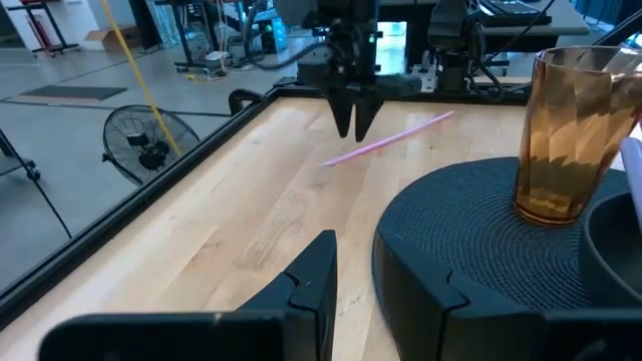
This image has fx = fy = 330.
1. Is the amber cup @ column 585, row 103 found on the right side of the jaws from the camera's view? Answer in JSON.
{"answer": true}
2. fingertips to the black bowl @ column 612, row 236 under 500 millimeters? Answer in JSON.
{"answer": true}
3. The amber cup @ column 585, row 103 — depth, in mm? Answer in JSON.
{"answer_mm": 261}
